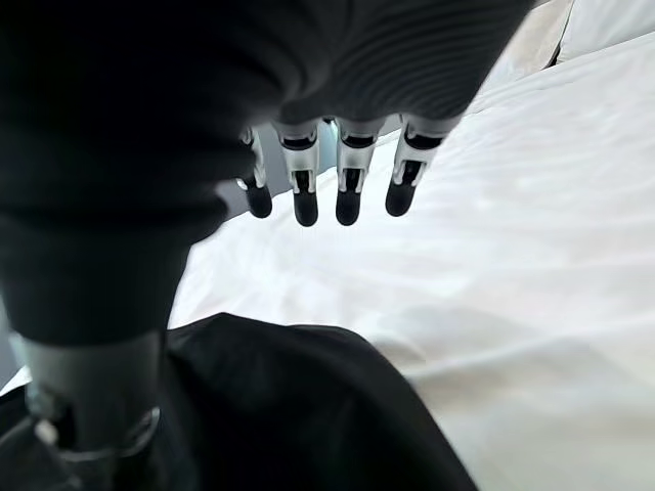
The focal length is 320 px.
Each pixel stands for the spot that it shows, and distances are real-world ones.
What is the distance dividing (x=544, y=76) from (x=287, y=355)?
86.9 cm

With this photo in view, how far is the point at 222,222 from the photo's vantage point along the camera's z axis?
0.070 metres

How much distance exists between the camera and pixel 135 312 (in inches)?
2.47

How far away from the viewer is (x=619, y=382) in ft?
0.492

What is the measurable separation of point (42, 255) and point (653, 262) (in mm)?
290

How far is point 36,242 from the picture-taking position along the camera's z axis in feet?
0.168

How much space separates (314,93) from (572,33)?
113.1cm

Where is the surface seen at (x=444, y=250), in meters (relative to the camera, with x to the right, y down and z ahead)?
(0.125, -0.010, 0.304)

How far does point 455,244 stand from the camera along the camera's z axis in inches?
11.98

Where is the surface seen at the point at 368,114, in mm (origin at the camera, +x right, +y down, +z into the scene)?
(15, -40, 88)

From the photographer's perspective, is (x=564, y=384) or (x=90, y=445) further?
(x=564, y=384)

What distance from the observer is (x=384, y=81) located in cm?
7.5

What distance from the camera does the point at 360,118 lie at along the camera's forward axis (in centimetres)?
9.0

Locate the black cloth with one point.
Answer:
(297,408)

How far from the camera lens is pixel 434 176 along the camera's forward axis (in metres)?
0.475

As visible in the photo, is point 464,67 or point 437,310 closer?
point 464,67

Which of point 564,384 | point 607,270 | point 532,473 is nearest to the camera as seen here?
point 532,473

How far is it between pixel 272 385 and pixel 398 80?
10.9 cm
